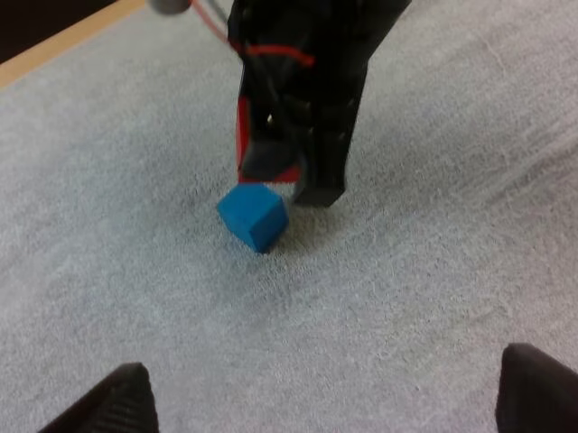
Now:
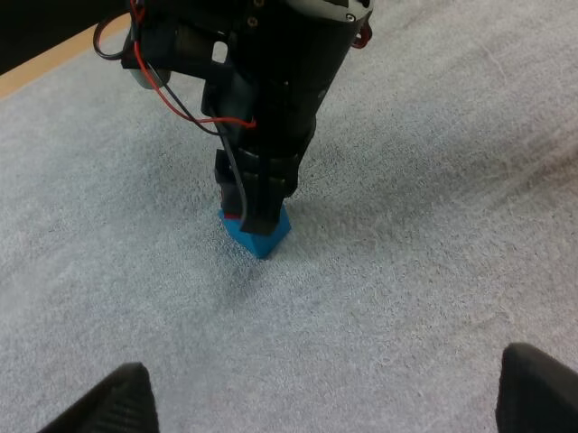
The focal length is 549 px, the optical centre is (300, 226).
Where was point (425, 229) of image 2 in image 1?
[423, 223]
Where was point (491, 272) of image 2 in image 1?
[490, 266]
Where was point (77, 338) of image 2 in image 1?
[74, 333]
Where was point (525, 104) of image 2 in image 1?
[524, 96]
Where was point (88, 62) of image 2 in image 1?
[85, 53]
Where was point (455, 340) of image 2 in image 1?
[453, 334]
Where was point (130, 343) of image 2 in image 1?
[128, 337]
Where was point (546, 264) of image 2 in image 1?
[545, 258]
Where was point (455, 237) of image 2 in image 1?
[453, 231]
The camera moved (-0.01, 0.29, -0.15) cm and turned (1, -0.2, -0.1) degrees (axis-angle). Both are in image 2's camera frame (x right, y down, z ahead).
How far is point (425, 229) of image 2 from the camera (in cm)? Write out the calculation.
Match in image 1: (423, 223)
Lens distortion: small
Without the rotation = (423, 223) rotated by (-1, 0.2, 0.1) degrees = (425, 233)
Disparity in y = 233 − 229 = 4 px, too small to triangulate
Estimated depth ≈ 45.9 cm
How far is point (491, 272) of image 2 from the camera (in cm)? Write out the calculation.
Match in image 1: (490, 266)
Lens distortion: small
Without the rotation = (490, 266) rotated by (-1, 0.2, 0.1) degrees = (492, 276)
Disparity in y = 276 − 272 = 4 px, too small to triangulate
Estimated depth ≈ 43.2 cm
